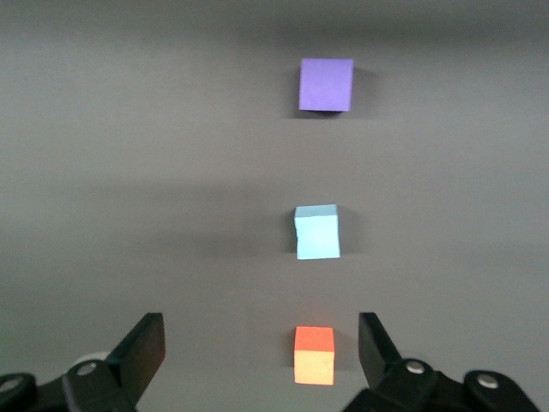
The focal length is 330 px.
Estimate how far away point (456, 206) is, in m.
0.48
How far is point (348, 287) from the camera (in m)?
0.54
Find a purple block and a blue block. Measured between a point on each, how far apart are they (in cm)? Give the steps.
Purple block: at (327, 77), depth ≈ 39.9 cm
Blue block: at (317, 229), depth ≈ 45.5 cm
Difference in the image plane ≈ 18.7 cm
Depth difference = 45.5 − 39.9 = 5.6 cm
Straight-line distance = √(difference in the image plane² + depth difference²) = √(18.7² + 5.6²) = 19.5 cm
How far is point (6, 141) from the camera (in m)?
0.53
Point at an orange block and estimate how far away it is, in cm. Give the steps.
Location: (313, 349)
Opposite edges: (294, 355), (334, 355)
Apparent span = 334 − 294 = 40 px
Actual span ≈ 6.1 cm
Depth = focal length × actual span ÷ apparent span = 330 × 6.1 ÷ 40 = 50.3 cm
